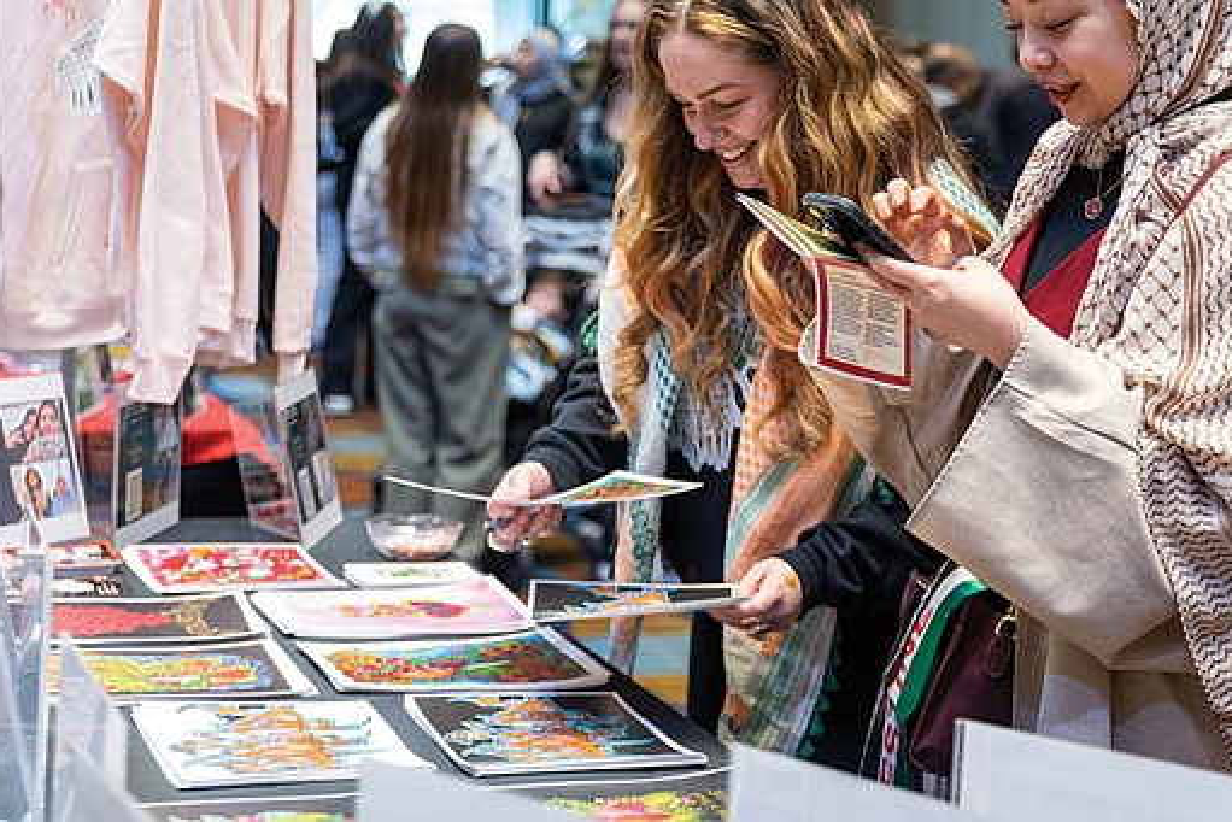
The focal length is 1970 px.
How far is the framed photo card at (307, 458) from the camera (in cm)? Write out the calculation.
Edge pixels: (290, 376), (321, 540)
True size: about 23.4 cm
Apparent size = sqrt((321 - 290)^2 + (540 - 376)^2) = 167 px
Depth = focal length * true size / apparent size = 1970 * 23.4 / 167 = 276.0 cm
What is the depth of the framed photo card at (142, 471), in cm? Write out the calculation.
Edge pixels: (124, 394), (120, 549)
True size: about 21.5 cm
Apparent size = sqrt((124 - 120)^2 + (549 - 394)^2) = 155 px
Depth = focal length * true size / apparent size = 1970 * 21.5 / 155 = 273.3 cm
